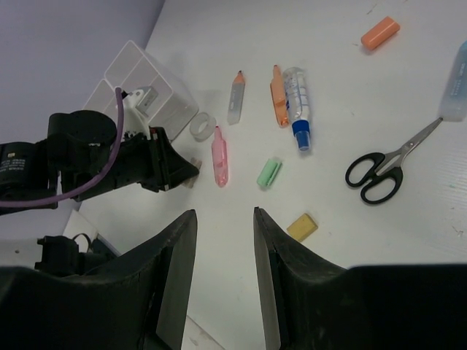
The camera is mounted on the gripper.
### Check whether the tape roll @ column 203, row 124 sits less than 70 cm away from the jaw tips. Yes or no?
Yes.

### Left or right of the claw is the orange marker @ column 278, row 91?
Hmm, right.

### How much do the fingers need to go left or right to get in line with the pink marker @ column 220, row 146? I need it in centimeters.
Approximately 1.9 cm left.

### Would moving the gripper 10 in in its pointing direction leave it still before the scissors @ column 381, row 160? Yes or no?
No.

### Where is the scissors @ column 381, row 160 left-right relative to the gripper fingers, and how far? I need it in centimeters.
Something like 17.2 cm right.

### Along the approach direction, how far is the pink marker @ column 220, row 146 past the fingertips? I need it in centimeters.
The pink marker @ column 220, row 146 is 27.5 cm ahead.

